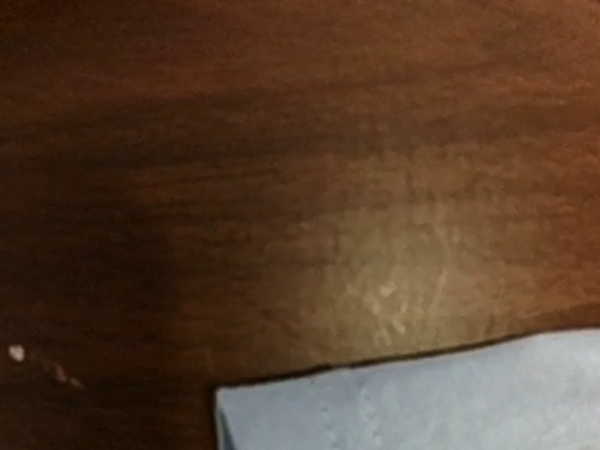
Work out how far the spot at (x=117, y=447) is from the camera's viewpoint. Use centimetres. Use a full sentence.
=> The estimated depth of the spot at (x=117, y=447) from the camera is 9.4cm.
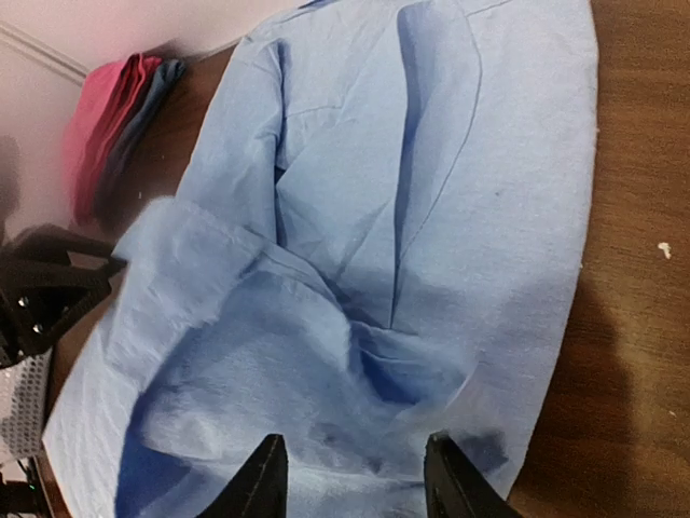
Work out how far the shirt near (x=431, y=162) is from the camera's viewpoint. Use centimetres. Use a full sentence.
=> The estimated depth of the shirt near (x=431, y=162) from the camera is 14.5cm.
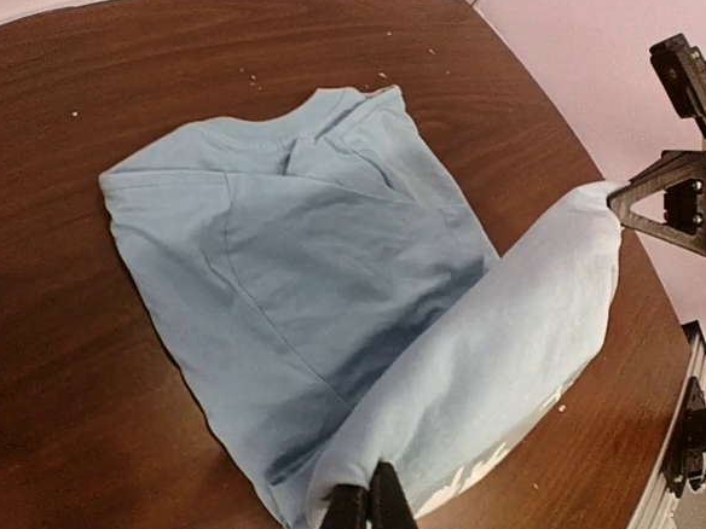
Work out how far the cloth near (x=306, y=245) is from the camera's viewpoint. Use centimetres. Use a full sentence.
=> The estimated depth of the cloth near (x=306, y=245) from the camera is 25.1cm.
